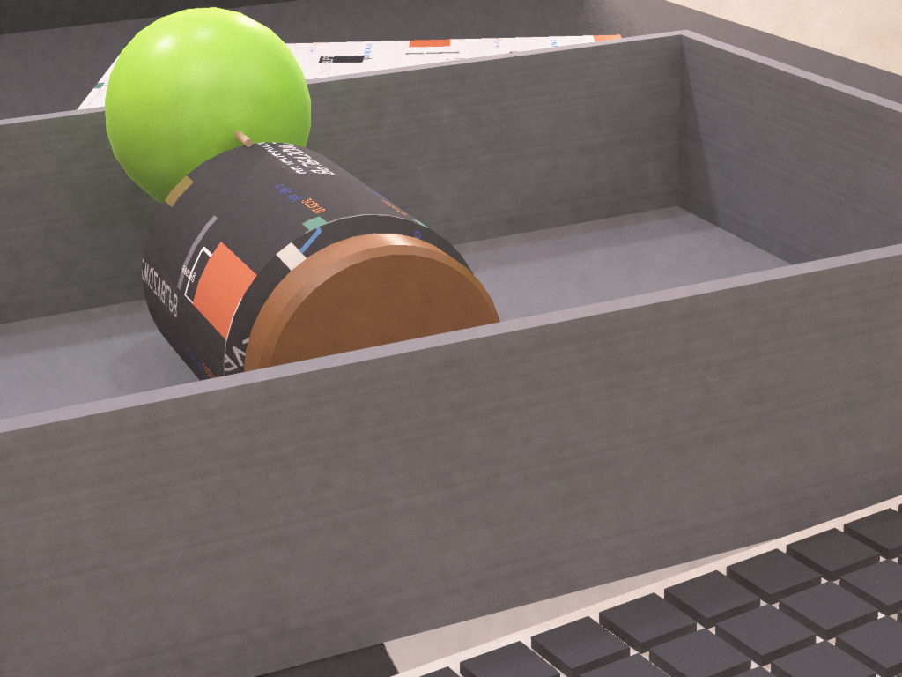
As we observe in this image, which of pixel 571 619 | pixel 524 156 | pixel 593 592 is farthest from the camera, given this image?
pixel 524 156

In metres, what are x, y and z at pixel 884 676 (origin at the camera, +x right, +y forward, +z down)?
(0.095, 0.385, 0.074)

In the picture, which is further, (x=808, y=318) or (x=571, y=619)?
(x=808, y=318)

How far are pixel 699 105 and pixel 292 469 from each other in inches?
13.82

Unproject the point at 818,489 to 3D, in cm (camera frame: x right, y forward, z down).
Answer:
(9.9, 47.4, 4.1)

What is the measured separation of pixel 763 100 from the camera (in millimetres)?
661

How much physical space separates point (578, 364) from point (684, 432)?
0.040 metres

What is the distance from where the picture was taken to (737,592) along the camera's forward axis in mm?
415

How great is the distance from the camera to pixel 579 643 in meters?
0.396

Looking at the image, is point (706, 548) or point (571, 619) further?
point (706, 548)

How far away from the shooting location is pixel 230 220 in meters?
0.504

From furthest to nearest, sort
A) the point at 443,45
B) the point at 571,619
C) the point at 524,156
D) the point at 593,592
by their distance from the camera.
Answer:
the point at 443,45 → the point at 524,156 → the point at 593,592 → the point at 571,619

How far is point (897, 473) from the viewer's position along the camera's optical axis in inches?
19.07

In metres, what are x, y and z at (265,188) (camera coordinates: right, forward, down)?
(-0.054, 0.510, -0.044)

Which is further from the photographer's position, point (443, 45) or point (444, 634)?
point (443, 45)

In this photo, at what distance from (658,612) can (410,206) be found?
11.93 inches

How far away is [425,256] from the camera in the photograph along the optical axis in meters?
0.469

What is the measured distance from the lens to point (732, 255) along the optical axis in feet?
2.215

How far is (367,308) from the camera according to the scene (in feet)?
1.533

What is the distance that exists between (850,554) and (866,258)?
7.8 cm

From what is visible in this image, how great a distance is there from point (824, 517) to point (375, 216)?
0.147m

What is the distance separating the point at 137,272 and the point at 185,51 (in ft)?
0.386

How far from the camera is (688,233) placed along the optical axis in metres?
0.701
